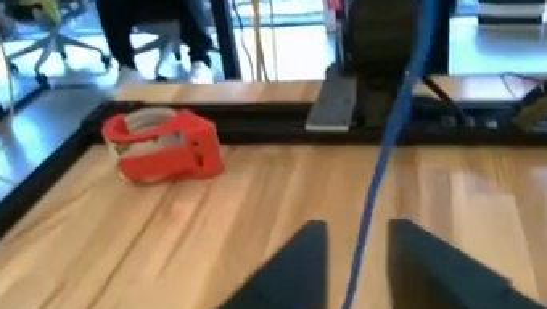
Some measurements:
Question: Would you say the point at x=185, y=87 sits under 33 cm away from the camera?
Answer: Nope

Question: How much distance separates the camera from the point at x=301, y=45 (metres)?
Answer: 3.136 m

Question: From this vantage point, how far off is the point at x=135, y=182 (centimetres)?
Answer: 58.2 cm

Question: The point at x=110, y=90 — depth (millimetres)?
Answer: 3074 mm

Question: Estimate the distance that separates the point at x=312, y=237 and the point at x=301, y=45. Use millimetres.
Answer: 3118 mm

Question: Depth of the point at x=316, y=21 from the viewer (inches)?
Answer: 136.0 in

